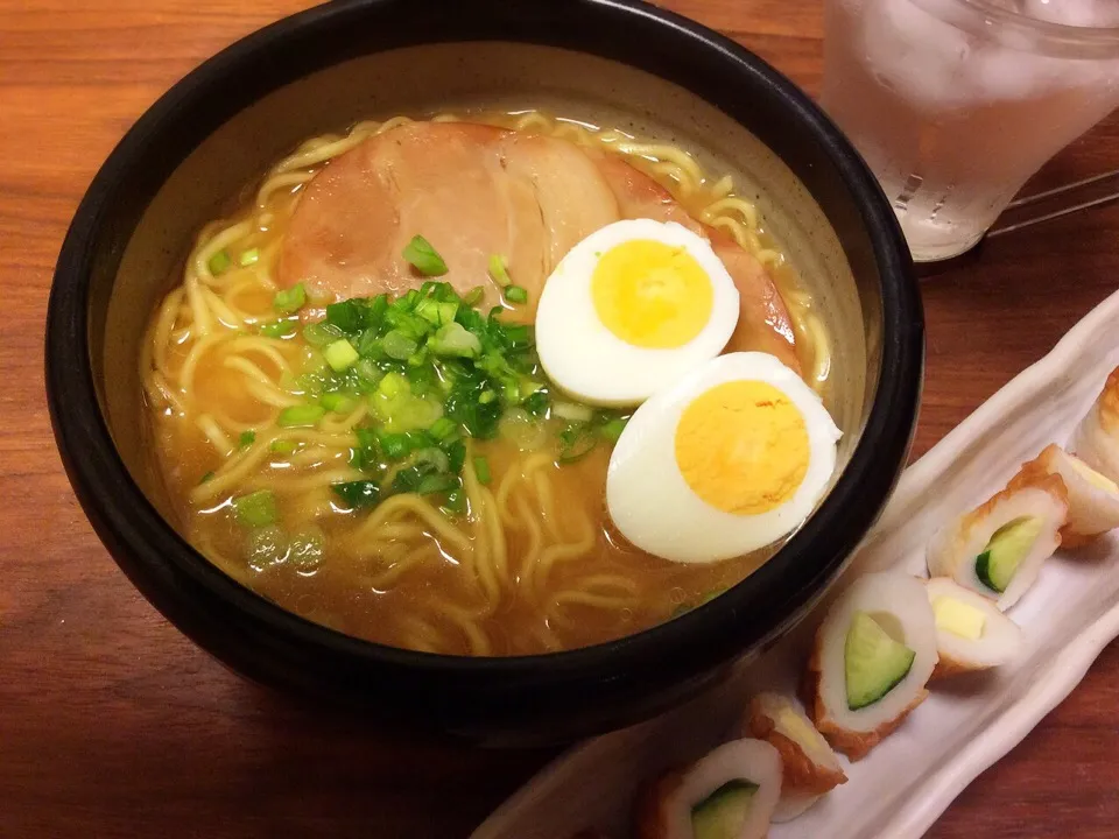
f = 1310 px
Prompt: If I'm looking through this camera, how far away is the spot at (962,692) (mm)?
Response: Roughly 284 mm from the viewpoint.

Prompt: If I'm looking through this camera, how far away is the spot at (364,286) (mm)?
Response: Roughly 305 mm from the viewpoint.

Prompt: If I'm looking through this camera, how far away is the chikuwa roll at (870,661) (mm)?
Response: Roughly 271 mm from the viewpoint.

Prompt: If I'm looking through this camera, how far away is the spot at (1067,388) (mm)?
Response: Roughly 319 mm from the viewpoint.

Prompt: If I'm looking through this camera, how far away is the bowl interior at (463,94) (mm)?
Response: Roughly 330 mm from the viewpoint.

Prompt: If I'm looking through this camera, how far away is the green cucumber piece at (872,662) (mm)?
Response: Roughly 270 mm from the viewpoint.

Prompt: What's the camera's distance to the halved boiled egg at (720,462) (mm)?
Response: The camera is 273 mm from the halved boiled egg at (720,462).

